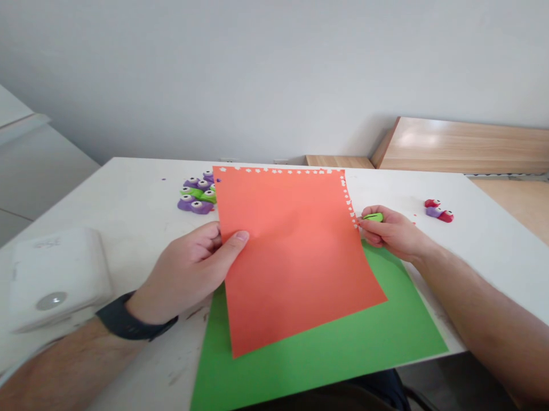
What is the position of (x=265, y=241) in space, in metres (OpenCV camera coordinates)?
(-0.010, 0.065, 0.257)

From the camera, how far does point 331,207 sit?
0.290 metres

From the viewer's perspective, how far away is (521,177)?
38.08 inches

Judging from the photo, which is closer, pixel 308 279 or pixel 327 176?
pixel 308 279

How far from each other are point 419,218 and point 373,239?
19.6cm

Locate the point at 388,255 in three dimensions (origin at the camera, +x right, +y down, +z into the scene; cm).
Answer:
(20.4, 12.1, 28.3)

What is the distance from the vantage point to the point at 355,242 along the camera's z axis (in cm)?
28.2

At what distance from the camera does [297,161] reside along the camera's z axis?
3.413 ft

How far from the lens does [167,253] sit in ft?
0.717

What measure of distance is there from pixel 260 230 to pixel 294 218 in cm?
5.4

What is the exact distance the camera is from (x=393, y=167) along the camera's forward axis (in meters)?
0.929

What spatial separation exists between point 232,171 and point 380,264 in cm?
30.7

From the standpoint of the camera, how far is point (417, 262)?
0.747 ft

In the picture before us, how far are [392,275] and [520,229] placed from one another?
389 mm

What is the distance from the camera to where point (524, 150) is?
820 mm

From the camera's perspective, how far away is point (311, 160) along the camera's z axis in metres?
0.992

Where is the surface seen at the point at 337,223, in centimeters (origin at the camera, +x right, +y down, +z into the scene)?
(10.7, 4.0, 28.5)

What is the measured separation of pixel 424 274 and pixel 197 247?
31.5cm

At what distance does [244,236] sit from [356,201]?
295 mm
